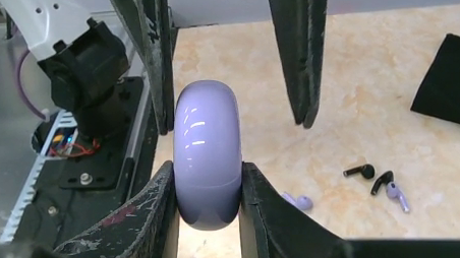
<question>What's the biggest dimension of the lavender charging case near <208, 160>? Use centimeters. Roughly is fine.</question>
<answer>5 cm</answer>
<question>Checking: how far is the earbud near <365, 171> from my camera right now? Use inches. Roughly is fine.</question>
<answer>17 in</answer>
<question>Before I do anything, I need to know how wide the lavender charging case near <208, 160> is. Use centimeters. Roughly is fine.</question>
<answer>2 cm</answer>
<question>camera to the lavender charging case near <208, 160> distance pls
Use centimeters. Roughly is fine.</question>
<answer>11 cm</answer>
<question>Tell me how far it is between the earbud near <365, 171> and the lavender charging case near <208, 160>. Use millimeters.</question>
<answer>363 mm</answer>
